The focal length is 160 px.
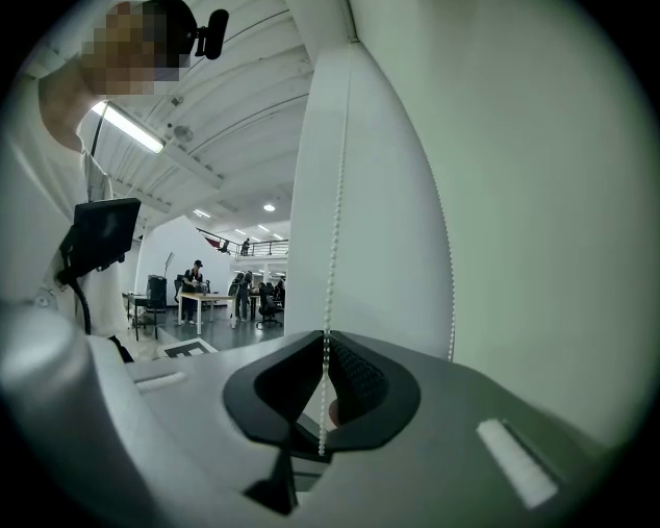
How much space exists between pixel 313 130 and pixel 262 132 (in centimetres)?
159.1

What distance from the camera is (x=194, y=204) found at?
1.952m

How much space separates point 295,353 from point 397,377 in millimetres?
52

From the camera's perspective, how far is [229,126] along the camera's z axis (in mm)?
1065

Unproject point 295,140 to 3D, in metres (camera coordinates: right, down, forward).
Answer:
(-0.358, -1.271, 1.338)

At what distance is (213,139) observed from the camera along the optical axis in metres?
1.157

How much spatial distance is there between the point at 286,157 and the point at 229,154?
690mm

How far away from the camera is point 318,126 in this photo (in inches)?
8.79

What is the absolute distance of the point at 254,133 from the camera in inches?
47.55

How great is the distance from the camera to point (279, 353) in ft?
0.245

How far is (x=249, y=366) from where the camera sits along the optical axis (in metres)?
0.062

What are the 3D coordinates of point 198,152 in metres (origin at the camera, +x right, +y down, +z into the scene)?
(-1.548, -1.299, 1.268)

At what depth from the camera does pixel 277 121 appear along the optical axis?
3.634 ft

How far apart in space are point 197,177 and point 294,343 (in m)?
2.486

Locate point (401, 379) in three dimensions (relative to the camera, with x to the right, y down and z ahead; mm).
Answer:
(32, 52, 57)

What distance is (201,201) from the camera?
1.903 metres

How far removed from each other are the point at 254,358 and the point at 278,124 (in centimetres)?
179.0
